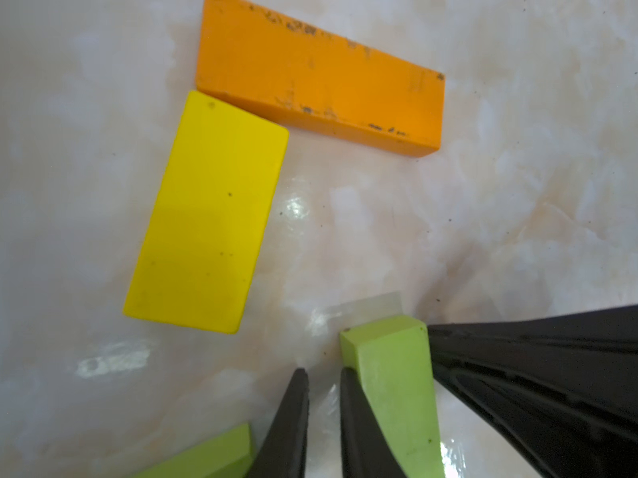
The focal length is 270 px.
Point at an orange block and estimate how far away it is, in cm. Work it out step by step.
Location: (319, 75)
Edges: (200, 38), (442, 129)
Apparent size = sqrt((442 - 200)^2 + (129 - 38)^2) = 259 px
Real size ≈ 8.5 cm
Depth = focal length * real size / apparent size = 270 * 8.5 / 259 = 8.9 cm
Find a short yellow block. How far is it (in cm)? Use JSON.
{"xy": [207, 211], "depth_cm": 7.5}
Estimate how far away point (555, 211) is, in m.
0.142
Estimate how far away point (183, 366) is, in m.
0.086
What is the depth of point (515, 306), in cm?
13.2
